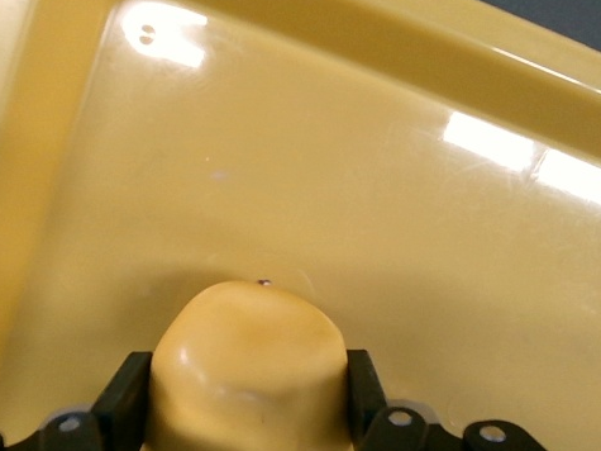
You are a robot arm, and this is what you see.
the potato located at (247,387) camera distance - 0.132m
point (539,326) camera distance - 0.197m
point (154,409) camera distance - 0.139m
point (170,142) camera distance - 0.168m
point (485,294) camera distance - 0.192m
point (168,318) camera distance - 0.175m
